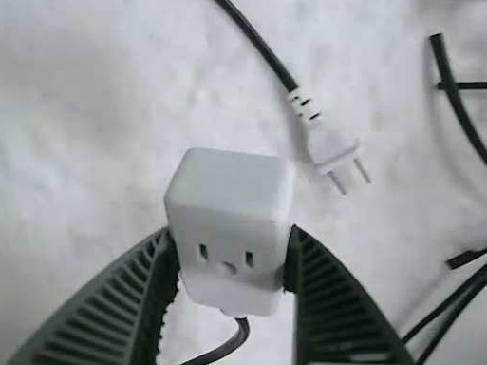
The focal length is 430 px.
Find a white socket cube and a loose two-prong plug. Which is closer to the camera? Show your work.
White socket cube: at (231, 192), depth ≈ 10.3 cm
Loose two-prong plug: at (335, 158), depth ≈ 19.6 cm
Compare the depths: 10.3 < 19.6
Answer: white socket cube
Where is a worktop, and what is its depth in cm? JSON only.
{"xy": [37, 124], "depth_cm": 19.4}
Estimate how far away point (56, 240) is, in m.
0.218
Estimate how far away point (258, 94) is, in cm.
18.7
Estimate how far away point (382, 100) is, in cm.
18.8
